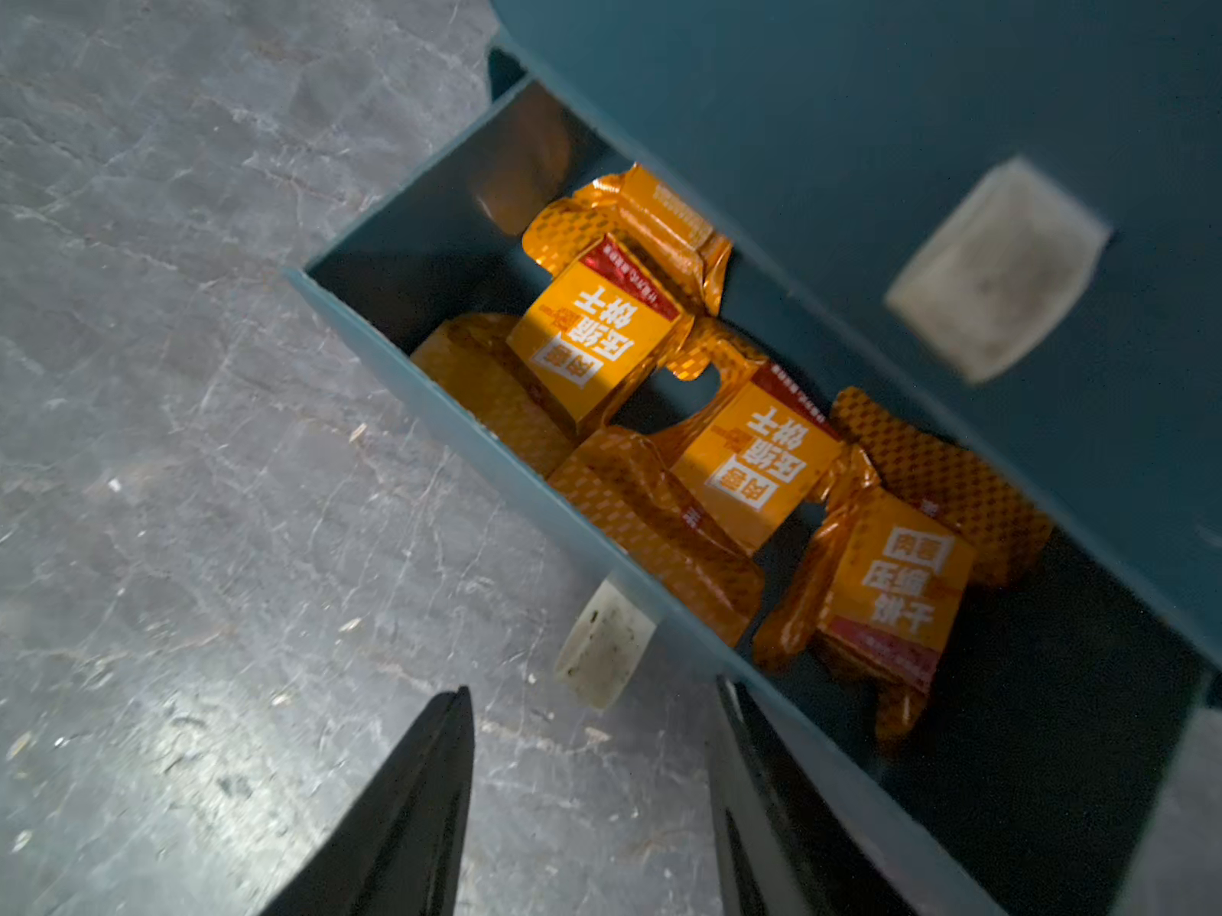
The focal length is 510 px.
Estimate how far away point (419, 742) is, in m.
0.071
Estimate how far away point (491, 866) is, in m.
0.140
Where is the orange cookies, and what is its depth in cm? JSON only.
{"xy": [599, 332], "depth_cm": 15.4}
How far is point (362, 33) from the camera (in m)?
0.195
